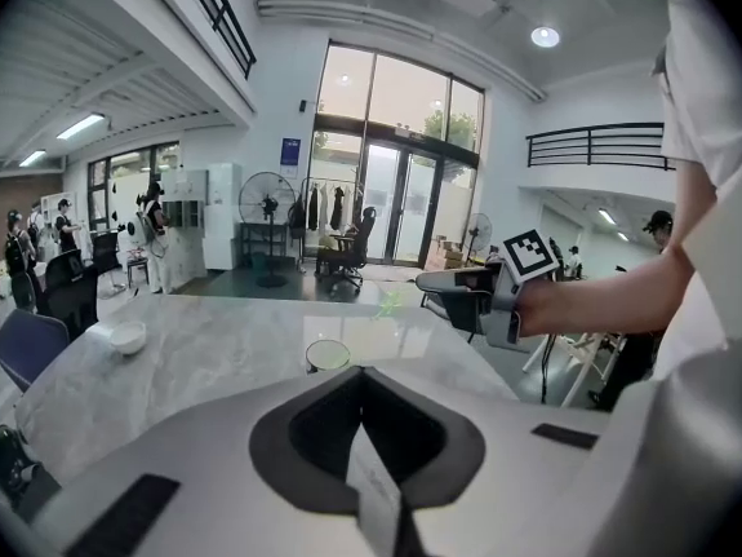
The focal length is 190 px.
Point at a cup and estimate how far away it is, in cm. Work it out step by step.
Position in the image: (327, 357)
Endpoints: (305, 358), (349, 351)
Span in pixels = √((349 - 305)² + (358 - 351)²) = 45 px
Real span ≈ 8.0 cm
Distance = focal length · real span / span in pixels = 190 · 8.0 / 45 = 33.8 cm
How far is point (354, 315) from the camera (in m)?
0.637
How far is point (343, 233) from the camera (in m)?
3.103
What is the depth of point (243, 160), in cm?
268.3
